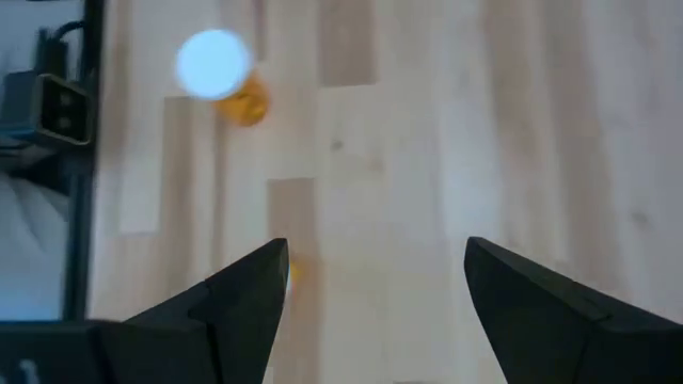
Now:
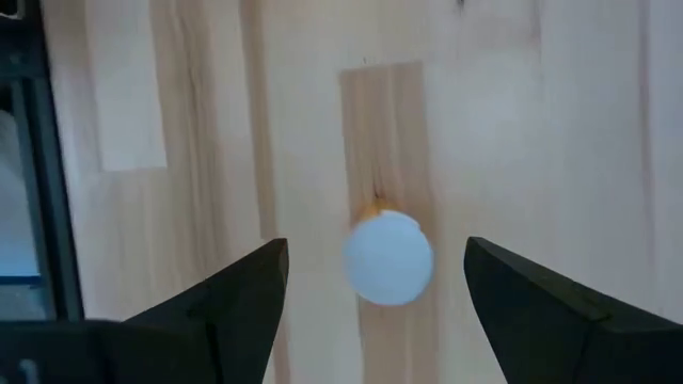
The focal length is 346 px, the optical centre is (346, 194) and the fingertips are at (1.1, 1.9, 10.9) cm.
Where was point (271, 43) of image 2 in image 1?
[230, 161]
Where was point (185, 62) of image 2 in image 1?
[178, 168]
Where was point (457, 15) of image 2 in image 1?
[335, 153]
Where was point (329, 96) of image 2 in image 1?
[260, 194]
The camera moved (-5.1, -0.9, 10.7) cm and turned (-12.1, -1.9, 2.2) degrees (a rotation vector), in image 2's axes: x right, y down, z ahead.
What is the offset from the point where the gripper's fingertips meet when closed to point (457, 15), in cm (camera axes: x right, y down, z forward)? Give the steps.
In image 1: (335, 153)
Lens distortion: small
Without the rotation = (335, 153) rotated by (12.1, 1.9, -2.2) degrees = (343, 76)
Parallax in x = 343 - 457 = -114 px
Pixels from centre = 343 - 346 = -3 px
Depth = (focal length * move right - pixels from centre * move ahead) / parallax = (346 * (-5.1) - (-3) * 10.7) / (-114) = (-1764.6 - (-32.1)) / (-114) = -1732.5 / (-114) = 15.2 cm
Right of the camera = (x - centre x) * depth / focal length = (457 - 346) * 15.2 / 346 = 4.9 cm
Down from the camera = (y - centre y) * depth / focal length = (15 - 194) * 15.2 / 346 = -7.9 cm
Offset = (right, down, depth) - fingertips = (4.9, -7.9, 15.2) - (1.1, 1.9, 10.9) = (3.8, -9.8, 4.3) cm
Would closing now pinch that exact spot? no
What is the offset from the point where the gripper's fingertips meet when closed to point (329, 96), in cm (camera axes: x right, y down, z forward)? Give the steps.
In image 1: (260, 194)
Lens distortion: small
Without the rotation = (260, 194) rotated by (12.1, 1.9, -2.2) degrees = (269, 123)
Parallax in x = 269 - 329 = -60 px
Pixels from centre = 269 - 346 = -77 px
Depth = (focal length * move right - pixels from centre * move ahead) / parallax = (346 * (-5.1) - (-77) * 10.7) / (-60) = (-1764.6 - (-823.9)) / (-60) = -940.7 / (-60) = 15.7 cm
Right of the camera = (x - centre x) * depth / focal length = (329 - 346) * 15.7 / 346 = -0.8 cm
Down from the camera = (y - centre y) * depth / focal length = (96 - 194) * 15.7 / 346 = -4.4 cm
Offset = (right, down, depth) - fingertips = (-0.8, -4.4, 15.7) - (1.1, 1.9, 10.9) = (-1.9, -6.3, 4.8) cm
Would closing now pinch that exact spot? no
